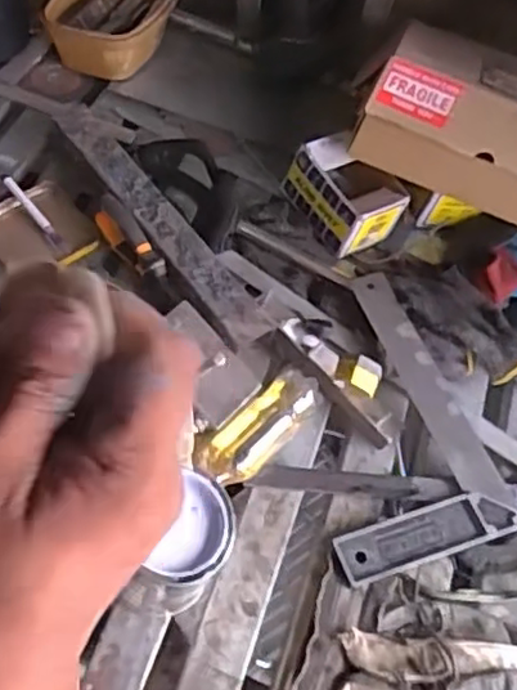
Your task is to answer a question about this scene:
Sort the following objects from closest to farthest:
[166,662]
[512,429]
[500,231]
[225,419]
[166,662]
[225,419]
[512,429]
[500,231]

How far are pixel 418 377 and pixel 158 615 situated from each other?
375mm

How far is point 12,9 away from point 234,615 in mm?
774

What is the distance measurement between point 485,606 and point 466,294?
338 millimetres

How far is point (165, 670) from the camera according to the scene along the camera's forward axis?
0.71m

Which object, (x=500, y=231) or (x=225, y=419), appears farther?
(x=500, y=231)

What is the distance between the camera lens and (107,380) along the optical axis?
0.24 m

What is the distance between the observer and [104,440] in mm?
234

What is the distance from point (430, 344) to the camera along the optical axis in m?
0.89

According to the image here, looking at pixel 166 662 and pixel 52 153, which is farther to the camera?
pixel 52 153

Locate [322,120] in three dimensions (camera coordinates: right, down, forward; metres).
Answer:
(0.082, -0.308, 1.053)

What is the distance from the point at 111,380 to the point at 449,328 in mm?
692

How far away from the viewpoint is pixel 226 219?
2.937ft

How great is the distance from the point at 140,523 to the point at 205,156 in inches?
29.43

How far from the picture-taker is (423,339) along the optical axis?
88.8 centimetres

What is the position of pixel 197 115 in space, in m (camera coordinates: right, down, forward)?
(-0.086, -0.321, 1.046)

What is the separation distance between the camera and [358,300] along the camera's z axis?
0.91 metres

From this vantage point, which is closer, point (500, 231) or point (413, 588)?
point (413, 588)

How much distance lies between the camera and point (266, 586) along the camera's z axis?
751mm

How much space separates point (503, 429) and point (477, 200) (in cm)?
25.9

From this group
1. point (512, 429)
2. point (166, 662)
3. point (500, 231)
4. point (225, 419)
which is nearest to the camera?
point (166, 662)

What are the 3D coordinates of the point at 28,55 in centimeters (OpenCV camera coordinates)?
(-32.4, -41.1, 102.1)

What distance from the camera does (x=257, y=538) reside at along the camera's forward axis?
0.76 metres
